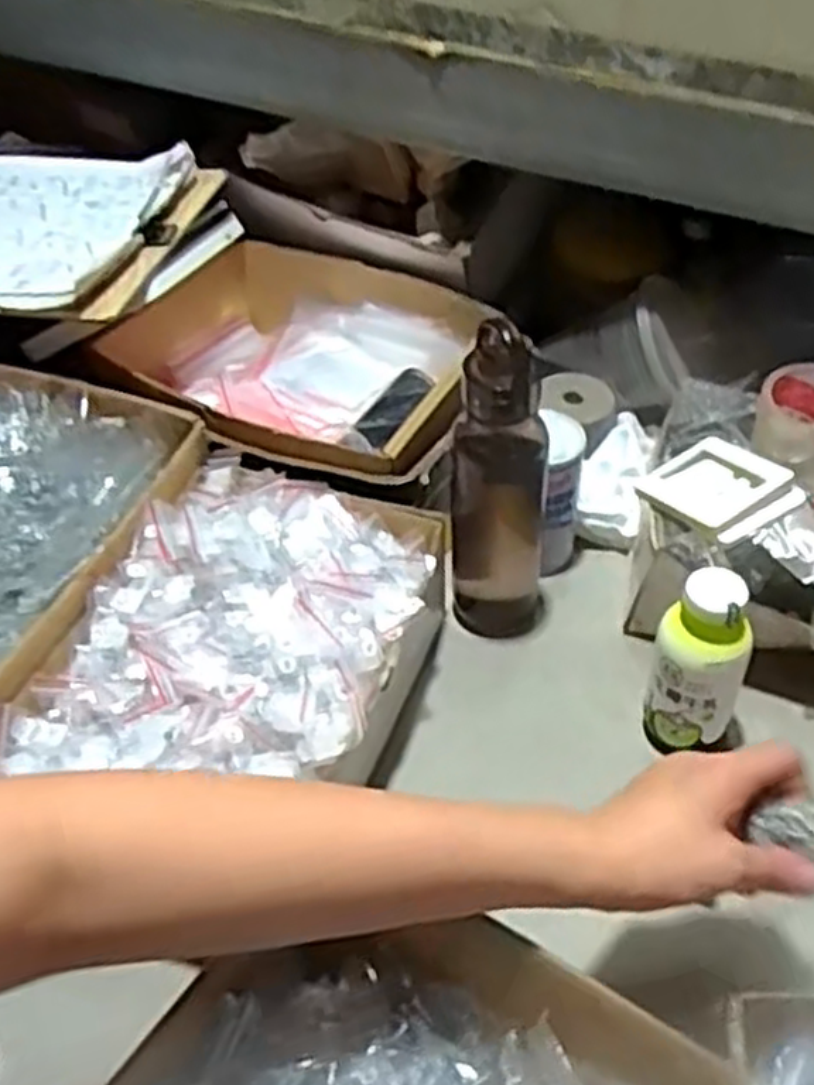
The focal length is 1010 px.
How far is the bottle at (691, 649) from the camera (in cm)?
67.3
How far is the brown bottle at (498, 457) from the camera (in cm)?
72.4
